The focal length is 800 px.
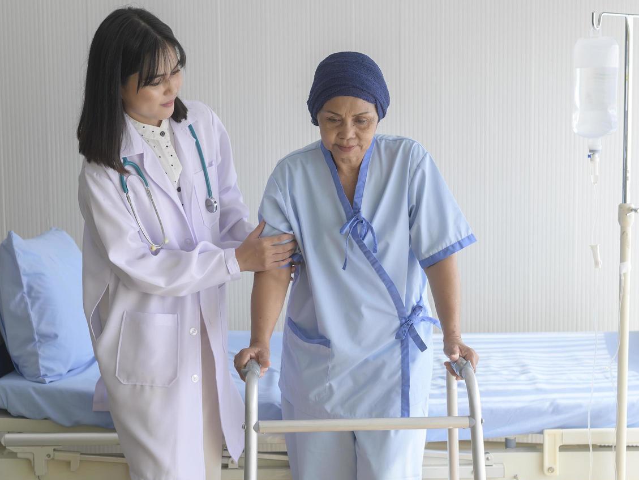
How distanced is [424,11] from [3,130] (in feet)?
5.17

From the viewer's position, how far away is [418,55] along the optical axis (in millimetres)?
2922

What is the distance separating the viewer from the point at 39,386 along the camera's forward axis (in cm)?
213

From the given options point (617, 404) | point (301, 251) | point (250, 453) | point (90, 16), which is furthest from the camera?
point (90, 16)

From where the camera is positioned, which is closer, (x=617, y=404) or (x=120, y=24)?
(x=120, y=24)

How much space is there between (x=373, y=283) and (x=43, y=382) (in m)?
1.04

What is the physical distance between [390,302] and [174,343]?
1.55 feet

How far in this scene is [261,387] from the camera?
84.7 inches

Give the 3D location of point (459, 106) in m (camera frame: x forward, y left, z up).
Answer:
(2.94, -0.51, 0.49)

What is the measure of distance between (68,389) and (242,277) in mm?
997

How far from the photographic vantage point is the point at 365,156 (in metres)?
1.63

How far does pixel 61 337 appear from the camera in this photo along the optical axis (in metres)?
2.21

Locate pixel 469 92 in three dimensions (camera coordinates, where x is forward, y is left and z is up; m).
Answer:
(2.94, -0.55, 0.54)

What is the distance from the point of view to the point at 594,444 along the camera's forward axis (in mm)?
2116

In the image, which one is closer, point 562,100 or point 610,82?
point 610,82

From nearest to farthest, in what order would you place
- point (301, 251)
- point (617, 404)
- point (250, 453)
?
point (250, 453) → point (301, 251) → point (617, 404)

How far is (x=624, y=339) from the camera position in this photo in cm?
199

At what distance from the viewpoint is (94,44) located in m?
1.66

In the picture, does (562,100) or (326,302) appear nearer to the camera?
(326,302)

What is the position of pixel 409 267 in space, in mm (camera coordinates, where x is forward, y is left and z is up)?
(1654, -185, -57)

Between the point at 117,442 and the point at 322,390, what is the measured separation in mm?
692

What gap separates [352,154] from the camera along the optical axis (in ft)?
5.22

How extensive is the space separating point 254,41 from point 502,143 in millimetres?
979
